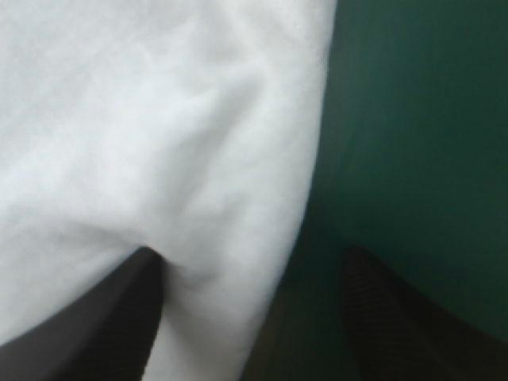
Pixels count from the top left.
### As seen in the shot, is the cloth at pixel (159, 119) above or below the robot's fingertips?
above

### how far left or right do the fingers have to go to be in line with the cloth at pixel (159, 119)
left by 2.6 centimetres

